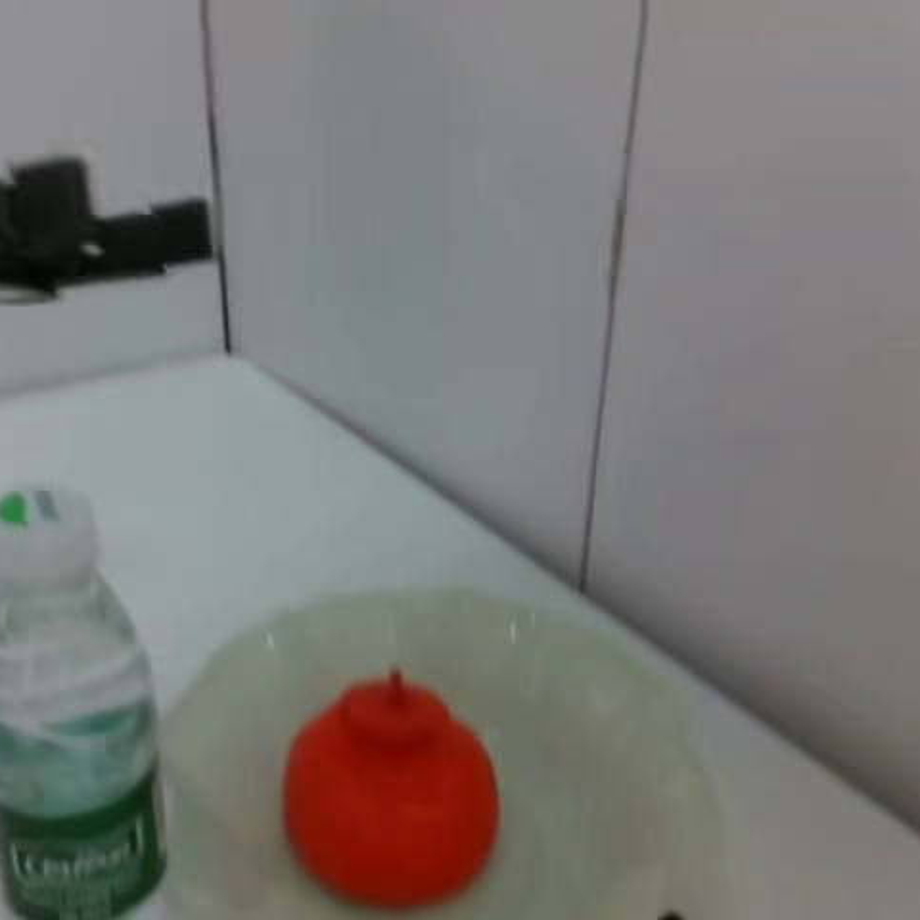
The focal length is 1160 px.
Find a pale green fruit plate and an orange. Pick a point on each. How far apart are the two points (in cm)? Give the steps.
Pale green fruit plate: at (625, 754), depth: about 49.0 cm
Orange: at (391, 794), depth: about 44.3 cm
Gap in the image plane: about 9.7 cm
Depth gap = 49.0 - 44.3 = 4.7 cm
Straight-line distance = sqrt(gap in the image plane^2 + depth gap^2) = sqrt(9.7^2 + 4.7^2) = 10.8 cm
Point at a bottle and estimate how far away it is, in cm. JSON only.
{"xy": [69, 750], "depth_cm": 37.6}
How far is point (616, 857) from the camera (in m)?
0.467
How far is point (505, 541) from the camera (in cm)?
72.2
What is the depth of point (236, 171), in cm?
85.6
